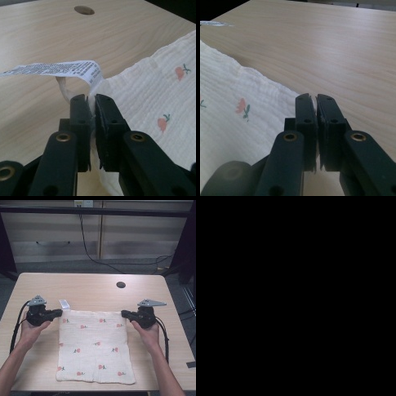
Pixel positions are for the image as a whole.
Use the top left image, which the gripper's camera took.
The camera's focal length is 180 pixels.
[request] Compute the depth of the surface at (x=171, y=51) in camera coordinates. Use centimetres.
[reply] 25.1 centimetres.
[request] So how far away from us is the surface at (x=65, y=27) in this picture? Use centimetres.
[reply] Close to 34.4 centimetres.
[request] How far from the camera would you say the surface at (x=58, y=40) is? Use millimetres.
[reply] I'd say 307 millimetres.
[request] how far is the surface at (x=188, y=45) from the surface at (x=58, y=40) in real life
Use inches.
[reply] 7.9 inches or so.
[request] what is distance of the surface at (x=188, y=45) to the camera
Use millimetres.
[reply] Somewhere near 256 millimetres.
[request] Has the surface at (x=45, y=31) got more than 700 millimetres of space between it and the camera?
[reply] no
